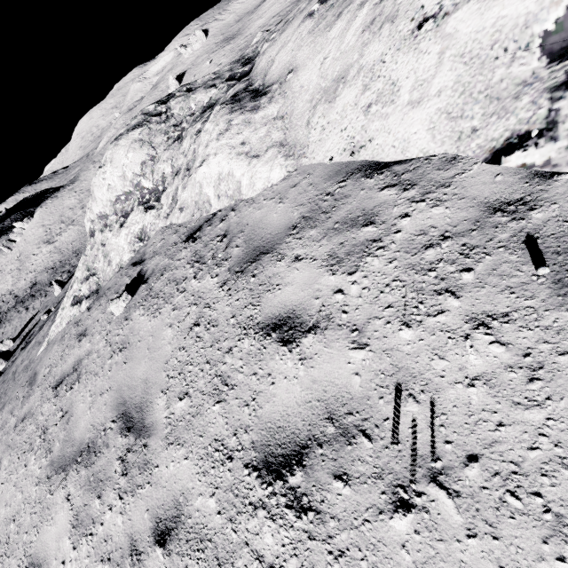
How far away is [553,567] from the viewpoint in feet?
3.91

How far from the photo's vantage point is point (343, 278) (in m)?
2.51

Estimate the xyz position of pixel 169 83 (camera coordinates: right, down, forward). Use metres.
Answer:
(-23.31, -40.59, 57.59)

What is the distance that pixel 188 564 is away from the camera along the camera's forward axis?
7.20ft

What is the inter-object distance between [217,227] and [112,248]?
4751 mm

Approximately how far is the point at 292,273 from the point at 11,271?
81.7m

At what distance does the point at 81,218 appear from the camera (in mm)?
53781

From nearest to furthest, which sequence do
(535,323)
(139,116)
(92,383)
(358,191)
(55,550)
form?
(535,323) < (358,191) < (55,550) < (92,383) < (139,116)

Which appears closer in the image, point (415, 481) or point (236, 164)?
point (415, 481)

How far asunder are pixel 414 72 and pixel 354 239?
1.81 meters

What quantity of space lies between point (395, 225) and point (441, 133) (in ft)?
3.14

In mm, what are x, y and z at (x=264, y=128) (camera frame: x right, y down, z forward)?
(-328, -2558, 4664)

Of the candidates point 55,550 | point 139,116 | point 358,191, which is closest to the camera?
point 358,191

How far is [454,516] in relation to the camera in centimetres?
144

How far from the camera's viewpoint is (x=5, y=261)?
6750cm

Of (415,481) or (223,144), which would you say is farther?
(223,144)

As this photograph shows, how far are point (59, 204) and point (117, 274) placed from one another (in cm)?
7514

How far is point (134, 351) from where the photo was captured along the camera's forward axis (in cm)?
426

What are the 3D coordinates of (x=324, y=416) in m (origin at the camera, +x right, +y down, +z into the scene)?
(0.29, 0.97, 2.07)

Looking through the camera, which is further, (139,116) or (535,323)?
(139,116)

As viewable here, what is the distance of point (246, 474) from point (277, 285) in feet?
5.53

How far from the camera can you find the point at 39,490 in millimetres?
4109

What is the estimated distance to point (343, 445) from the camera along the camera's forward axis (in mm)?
1905
